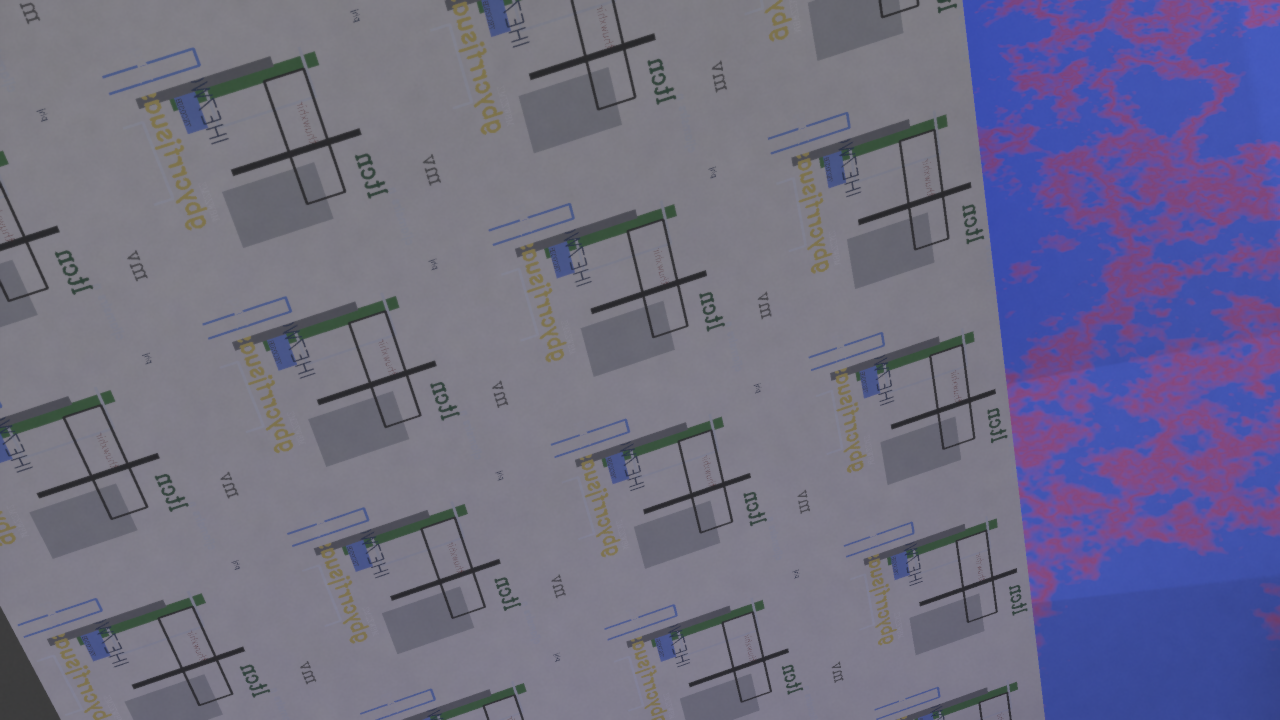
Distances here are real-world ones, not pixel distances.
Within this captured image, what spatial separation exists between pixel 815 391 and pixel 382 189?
0.342 ft

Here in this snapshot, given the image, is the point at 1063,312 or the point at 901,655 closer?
the point at 901,655

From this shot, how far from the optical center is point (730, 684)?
1.673ft

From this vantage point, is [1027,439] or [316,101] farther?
[1027,439]

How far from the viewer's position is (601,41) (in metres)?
0.403

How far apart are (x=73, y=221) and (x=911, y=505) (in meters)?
0.188

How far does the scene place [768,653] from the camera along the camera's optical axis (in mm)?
507

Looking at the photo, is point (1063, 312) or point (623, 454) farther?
point (1063, 312)

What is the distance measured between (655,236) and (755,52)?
0.040 meters

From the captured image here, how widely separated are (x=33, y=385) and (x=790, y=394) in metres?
0.146

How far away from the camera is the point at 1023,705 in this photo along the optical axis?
54.2cm

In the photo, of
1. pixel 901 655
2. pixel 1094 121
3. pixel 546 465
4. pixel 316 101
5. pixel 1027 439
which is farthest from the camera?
pixel 1094 121

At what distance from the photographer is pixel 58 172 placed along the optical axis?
1.277 ft

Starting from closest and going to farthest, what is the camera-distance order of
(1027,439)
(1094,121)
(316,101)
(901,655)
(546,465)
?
(316,101)
(546,465)
(901,655)
(1027,439)
(1094,121)

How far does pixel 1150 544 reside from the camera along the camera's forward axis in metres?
0.603

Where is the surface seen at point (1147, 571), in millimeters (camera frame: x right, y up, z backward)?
(129, -54, -596)

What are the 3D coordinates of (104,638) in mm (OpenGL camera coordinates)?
(-103, -54, -453)

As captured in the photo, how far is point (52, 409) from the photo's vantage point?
417 mm

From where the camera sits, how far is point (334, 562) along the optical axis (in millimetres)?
457

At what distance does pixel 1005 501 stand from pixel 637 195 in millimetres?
124

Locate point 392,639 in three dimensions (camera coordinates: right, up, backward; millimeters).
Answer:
(-50, -56, -474)

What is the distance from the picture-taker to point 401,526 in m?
0.457

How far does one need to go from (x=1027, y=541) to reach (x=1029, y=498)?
0.052ft
